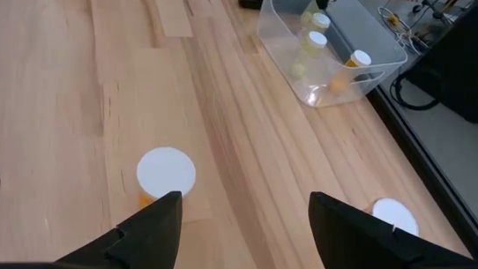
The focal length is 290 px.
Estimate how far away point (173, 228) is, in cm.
9.1
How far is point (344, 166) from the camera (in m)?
0.358
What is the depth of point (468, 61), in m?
1.815
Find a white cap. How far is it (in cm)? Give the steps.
Pixel: (166, 173)
Edge pixels: (137, 175), (195, 169)
Apparent size = sqrt((195 - 137)**2 + (175 - 169)**2) = 58 px
True size ~ 4.4 cm
Distance = focal length * true size / apparent size = 290 * 4.4 / 58 = 22.0 cm
